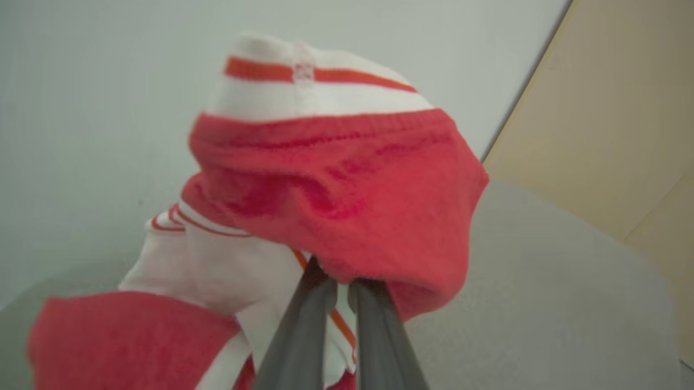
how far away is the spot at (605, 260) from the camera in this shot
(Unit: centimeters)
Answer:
45.3 centimeters.
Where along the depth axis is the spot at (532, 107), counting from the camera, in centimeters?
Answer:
86.2 centimeters.
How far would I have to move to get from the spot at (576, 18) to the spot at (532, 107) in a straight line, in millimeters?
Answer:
262 millimeters.
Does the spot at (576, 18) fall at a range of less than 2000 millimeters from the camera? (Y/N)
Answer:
Y.
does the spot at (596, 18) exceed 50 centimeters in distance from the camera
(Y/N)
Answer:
Y.
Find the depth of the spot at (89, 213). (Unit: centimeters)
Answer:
39.9 centimeters.
